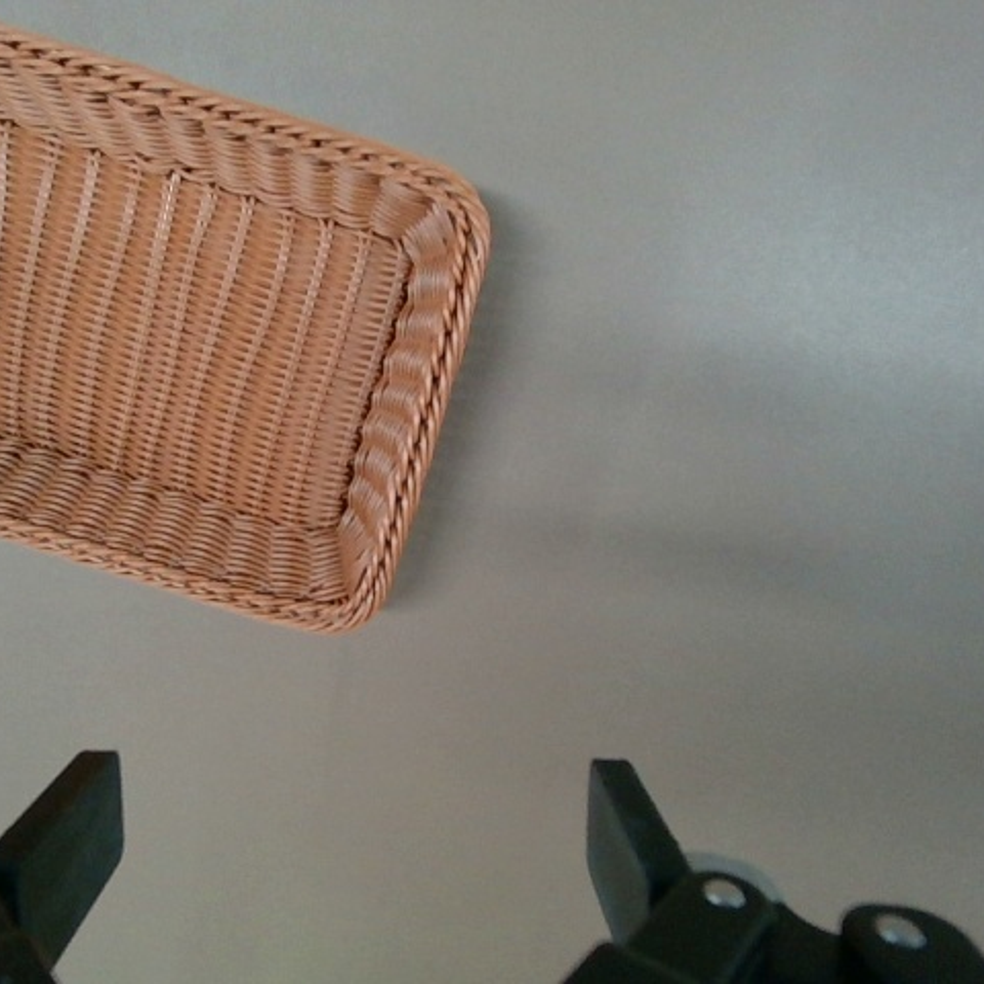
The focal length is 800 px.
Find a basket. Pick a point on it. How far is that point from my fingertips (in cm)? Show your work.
Where the fingertips would meet: pixel (356, 801), depth ≈ 16.4 cm
Basket: pixel (101, 312), depth ≈ 44.9 cm
Ahead = object depth - fingertip depth = 44.9 - 16.4 = 28.5 cm
Right of the fingertips ≈ -16.2 cm
Down from the fingertips ≈ -16.9 cm
Total distance = √(ahead² + right² + down²) = √(28.5² + (-16.2)² + (-16.9)²) = 36.9 cm
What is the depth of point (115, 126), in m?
0.398
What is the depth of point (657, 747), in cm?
51.1
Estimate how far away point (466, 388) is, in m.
0.454
